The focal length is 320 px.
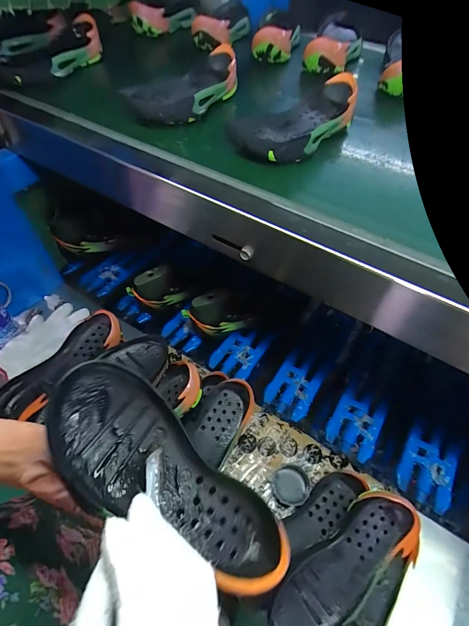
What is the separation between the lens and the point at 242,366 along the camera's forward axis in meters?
0.707

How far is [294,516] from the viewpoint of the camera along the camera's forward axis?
0.499 m

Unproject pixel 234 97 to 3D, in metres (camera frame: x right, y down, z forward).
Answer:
(0.000, -0.386, 0.576)

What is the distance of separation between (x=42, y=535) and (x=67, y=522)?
10.8 centimetres

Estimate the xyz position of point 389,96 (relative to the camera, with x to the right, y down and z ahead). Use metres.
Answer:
(0.277, -0.387, 0.574)

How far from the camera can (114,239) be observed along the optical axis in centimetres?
82.6

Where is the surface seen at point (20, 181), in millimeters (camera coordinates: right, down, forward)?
(-391, -240, 588)

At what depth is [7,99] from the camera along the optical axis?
552mm

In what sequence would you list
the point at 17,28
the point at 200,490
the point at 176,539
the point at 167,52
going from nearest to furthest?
the point at 176,539 < the point at 200,490 < the point at 17,28 < the point at 167,52

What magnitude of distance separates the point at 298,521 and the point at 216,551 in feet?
0.845

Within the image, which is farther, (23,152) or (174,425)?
(23,152)

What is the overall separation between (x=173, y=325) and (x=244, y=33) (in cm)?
69.3

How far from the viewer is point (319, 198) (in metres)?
0.405

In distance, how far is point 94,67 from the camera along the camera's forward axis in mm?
651

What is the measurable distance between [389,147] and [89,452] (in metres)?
0.619

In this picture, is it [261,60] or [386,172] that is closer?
[386,172]

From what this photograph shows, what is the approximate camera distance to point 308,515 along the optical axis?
1.638 feet

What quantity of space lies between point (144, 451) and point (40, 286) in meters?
0.618

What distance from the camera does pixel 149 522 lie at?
0.725 ft

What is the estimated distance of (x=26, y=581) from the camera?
310 mm

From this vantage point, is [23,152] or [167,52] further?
[167,52]

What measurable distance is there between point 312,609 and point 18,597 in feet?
1.136

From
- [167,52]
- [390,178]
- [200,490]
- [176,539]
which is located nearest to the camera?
[176,539]
